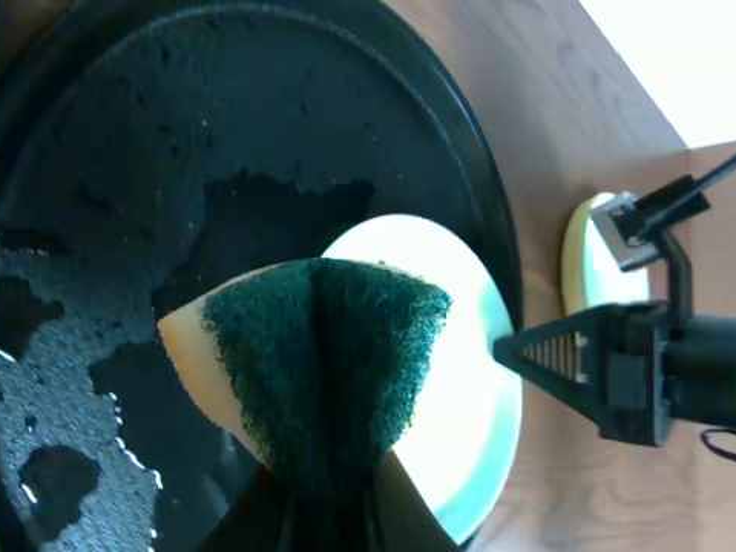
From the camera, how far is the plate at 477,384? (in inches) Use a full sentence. In camera coordinates, the plate at 477,384 has a depth of 13.5 inches.
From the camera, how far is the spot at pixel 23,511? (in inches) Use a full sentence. In camera coordinates, the spot at pixel 23,511 has a depth of 6.3 inches.
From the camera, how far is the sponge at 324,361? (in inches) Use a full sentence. In camera coordinates, the sponge at 324,361 has a depth of 3.2 inches.
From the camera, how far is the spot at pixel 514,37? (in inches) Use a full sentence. In camera coordinates, the spot at pixel 514,37 has a depth of 18.0 inches.
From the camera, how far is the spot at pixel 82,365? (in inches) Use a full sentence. In camera coordinates, the spot at pixel 82,365 has a depth of 6.9 inches.
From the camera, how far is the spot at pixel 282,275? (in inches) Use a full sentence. In camera coordinates, the spot at pixel 282,275 has a depth of 3.3 inches.
